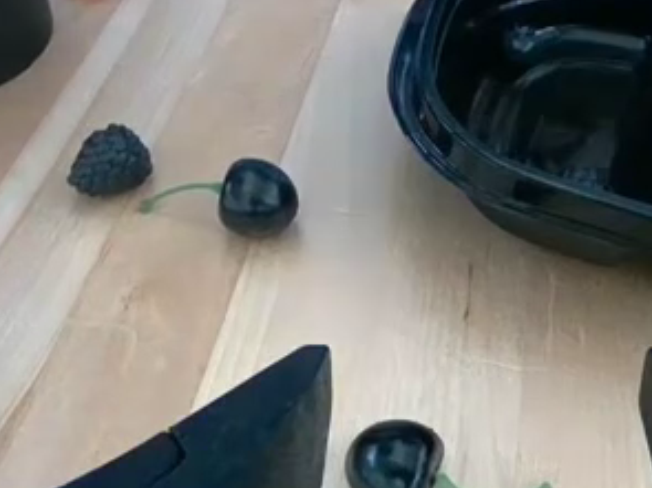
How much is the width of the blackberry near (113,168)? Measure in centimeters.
2.6 cm
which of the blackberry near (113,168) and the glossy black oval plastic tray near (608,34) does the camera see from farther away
the glossy black oval plastic tray
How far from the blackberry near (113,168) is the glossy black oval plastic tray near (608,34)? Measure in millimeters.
200 mm
